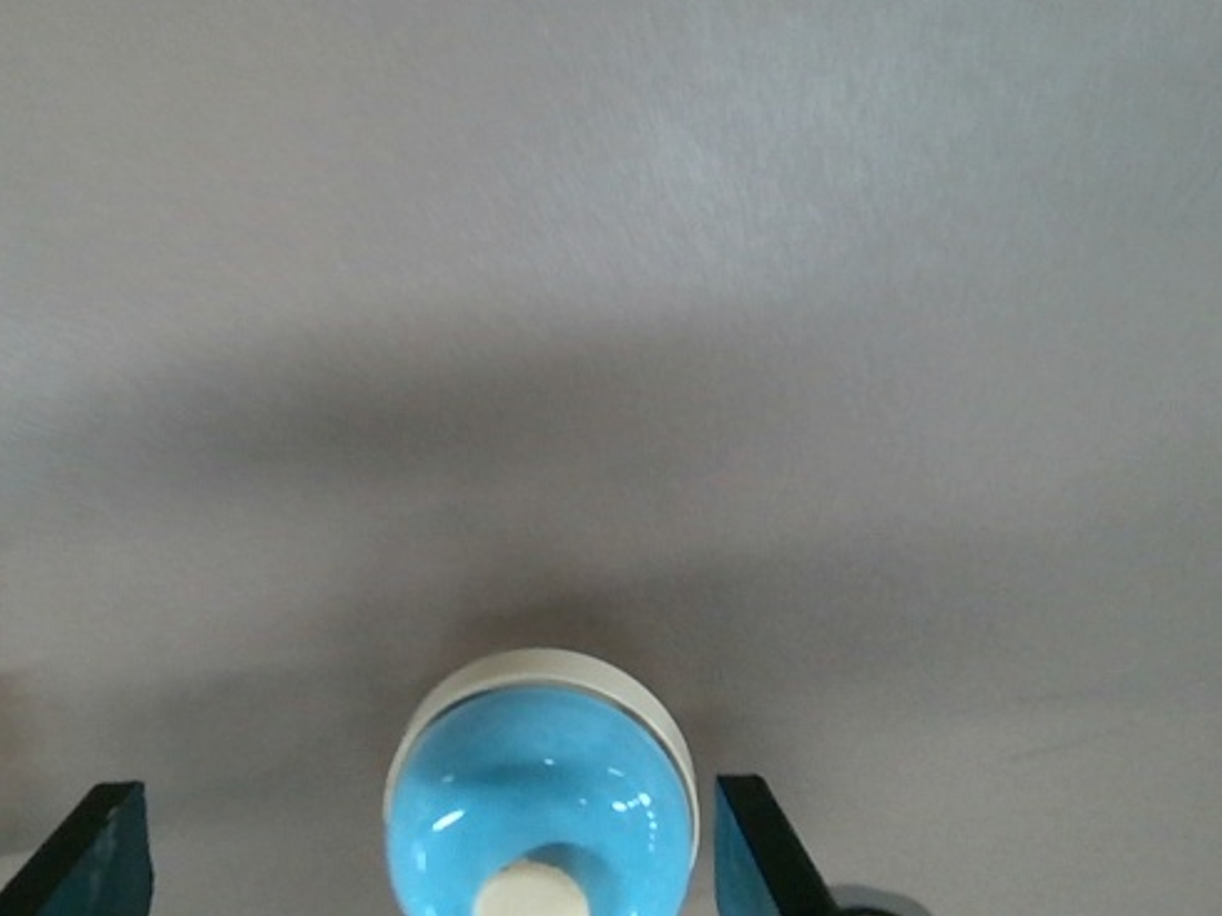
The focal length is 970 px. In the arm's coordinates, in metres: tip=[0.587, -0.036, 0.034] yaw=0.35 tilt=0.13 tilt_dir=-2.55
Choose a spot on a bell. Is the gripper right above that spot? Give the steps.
Bell: at (543, 837)
Going straight down, the gripper lands at: (442, 757)
Offset right in the image ≈ 0.019 m
Offset up in the image ≈ -0.009 m
Image right, in the arm's axes = (cos(yaw), sin(yaw)) = (cos(0.35), sin(0.35)) = (0.939, 0.343)
Image up, in the arm's axes = (-sin(yaw), cos(yaw)) = (-0.343, 0.939)
Move = offset right × image right + offset up × image up = 0.019 × (0.939, 0.343) + (-0.009) × (-0.343, 0.939) = (0.021, -0.002) m
New position = tip + move = (0.587, -0.036) + (0.021, -0.002) = (0.608, -0.038) m
Length of the move = √(0.021² + (-0.002)²) = 0.021 m
Lined up (within 0.02 m)? 0.021 ≥ 0.02, so no
